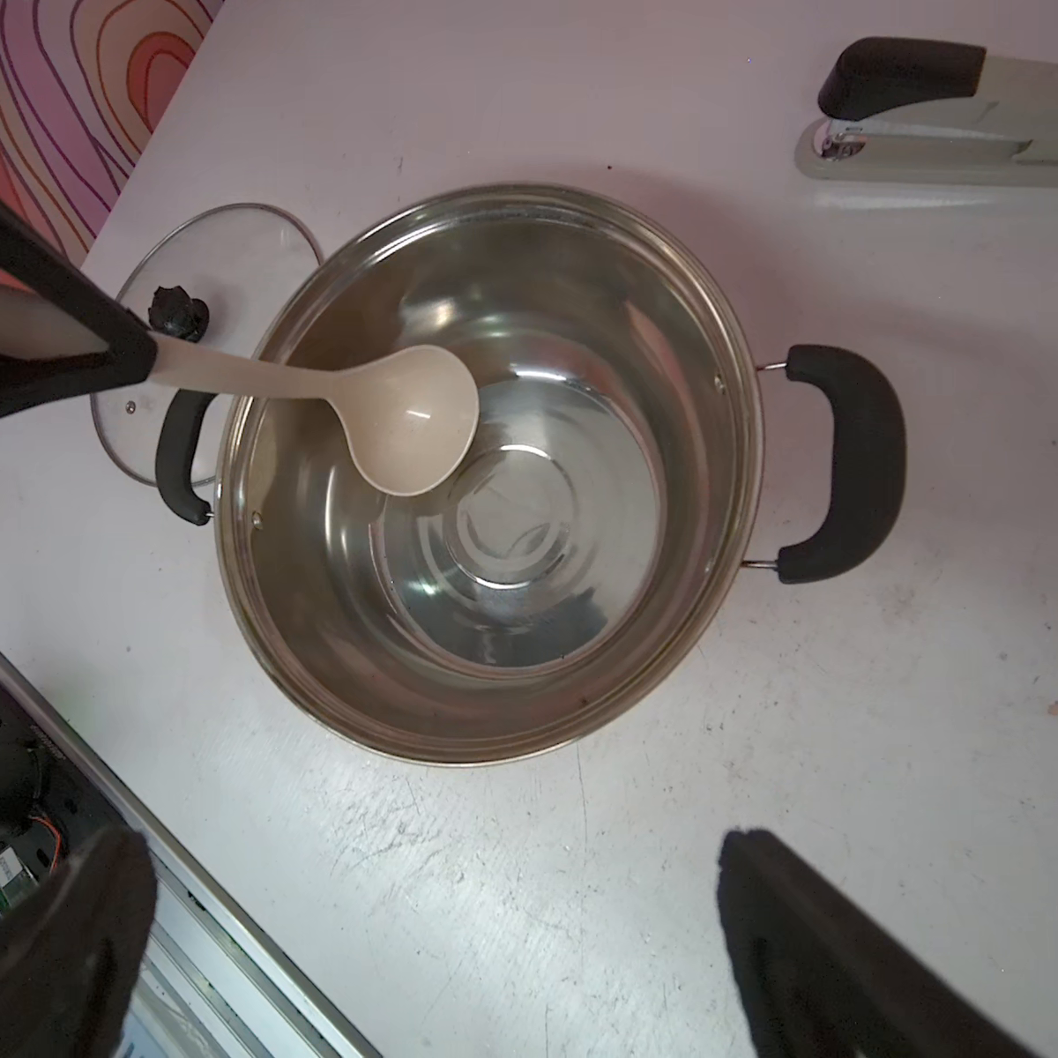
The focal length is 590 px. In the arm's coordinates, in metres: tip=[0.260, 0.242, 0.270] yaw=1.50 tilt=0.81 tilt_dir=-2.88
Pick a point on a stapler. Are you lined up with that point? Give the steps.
Stapler: pixel (974, 118)
Spot straight below the gripper: (598, 764)
Offset right in the image ≈ 0.211 m
Offset up in the image ≈ 0.297 m
Image right, in the arm's axes = (cos(yaw), sin(yaw)) = (cos(1.50), sin(1.50)) = (0.071, 0.997)
Image up, in the arm's axes = (-sin(yaw), cos(yaw)) = (-0.997, 0.071)
Move = offset right * image right + offset up * image up = 0.211 * (0.071, 0.997) + 0.297 * (-0.997, 0.071) = (-0.281, 0.231) m
New position = tip + move = (0.260, 0.242) + (-0.281, 0.231) = (-0.021, 0.473) m
Length of the move = sqrt((-0.281)^2 + 0.231^2) = 0.364 m
Lined up (within 0.02 m)? 0.364 >= 0.02, so no
